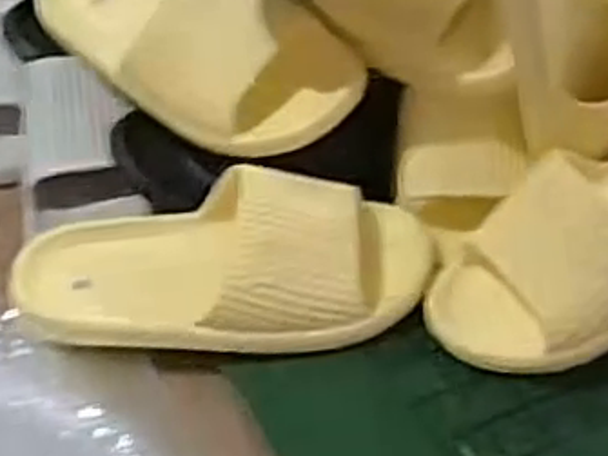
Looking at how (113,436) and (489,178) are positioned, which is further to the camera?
(489,178)

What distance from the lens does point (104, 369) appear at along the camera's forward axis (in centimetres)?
65.8

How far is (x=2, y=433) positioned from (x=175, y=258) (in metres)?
0.150

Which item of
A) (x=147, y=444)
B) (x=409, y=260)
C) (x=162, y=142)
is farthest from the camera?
(x=162, y=142)

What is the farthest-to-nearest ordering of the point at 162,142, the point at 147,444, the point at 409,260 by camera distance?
the point at 162,142 > the point at 409,260 > the point at 147,444

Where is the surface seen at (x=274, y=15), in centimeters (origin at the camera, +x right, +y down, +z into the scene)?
(-1.9, -13.9, 70.9)

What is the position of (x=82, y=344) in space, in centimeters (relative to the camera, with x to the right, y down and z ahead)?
(-13.5, 7.0, 67.1)

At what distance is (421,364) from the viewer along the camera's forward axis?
67.3 centimetres

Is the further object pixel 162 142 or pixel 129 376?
pixel 162 142

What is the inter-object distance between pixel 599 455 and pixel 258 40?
33.0 centimetres

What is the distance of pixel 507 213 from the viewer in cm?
66.3

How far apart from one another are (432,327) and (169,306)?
16.3 cm

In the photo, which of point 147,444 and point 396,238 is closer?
point 147,444

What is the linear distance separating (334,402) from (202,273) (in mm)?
115

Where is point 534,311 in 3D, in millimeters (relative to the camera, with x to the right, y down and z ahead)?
(133, 48, 634)

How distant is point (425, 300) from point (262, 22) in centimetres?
20.4

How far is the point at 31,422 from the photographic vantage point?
2.054ft

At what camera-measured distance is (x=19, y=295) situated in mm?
685

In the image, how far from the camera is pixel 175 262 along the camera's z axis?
0.696m

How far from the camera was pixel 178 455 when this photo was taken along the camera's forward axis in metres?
0.612

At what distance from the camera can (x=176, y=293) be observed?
68.9 cm

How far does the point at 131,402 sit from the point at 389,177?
23.0 centimetres

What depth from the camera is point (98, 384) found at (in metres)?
0.648
